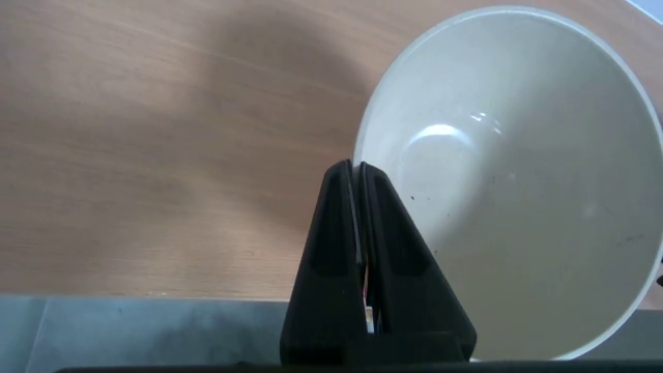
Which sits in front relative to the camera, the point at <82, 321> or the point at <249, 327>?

point at <82, 321>

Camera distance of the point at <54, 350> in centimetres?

71.0

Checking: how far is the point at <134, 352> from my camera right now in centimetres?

77.3

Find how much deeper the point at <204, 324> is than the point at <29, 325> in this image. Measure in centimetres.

19.5

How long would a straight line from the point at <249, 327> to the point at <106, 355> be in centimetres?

32.4

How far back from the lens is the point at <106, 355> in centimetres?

74.8

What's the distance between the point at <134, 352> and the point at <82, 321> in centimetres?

13.2

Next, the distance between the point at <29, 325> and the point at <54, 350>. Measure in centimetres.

8.5

